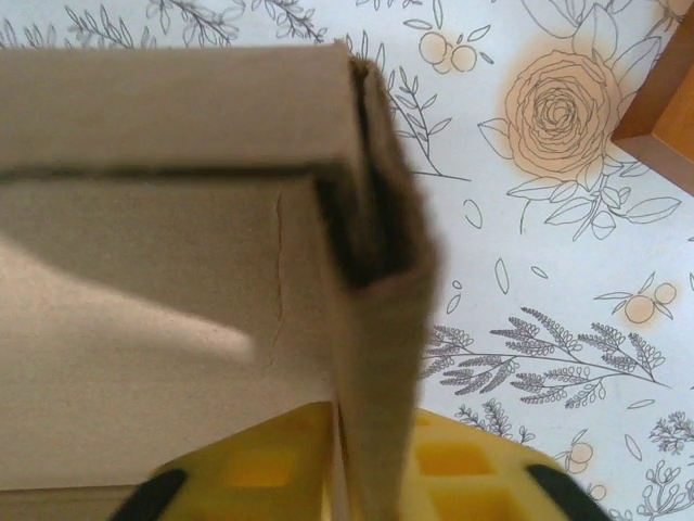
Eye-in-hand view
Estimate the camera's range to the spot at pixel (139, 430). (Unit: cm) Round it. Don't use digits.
fourteen centimetres
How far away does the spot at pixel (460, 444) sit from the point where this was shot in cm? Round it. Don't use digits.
seven centimetres
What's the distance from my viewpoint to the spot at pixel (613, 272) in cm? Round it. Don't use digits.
fifteen centimetres
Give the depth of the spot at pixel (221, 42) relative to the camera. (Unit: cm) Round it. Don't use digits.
thirteen centimetres
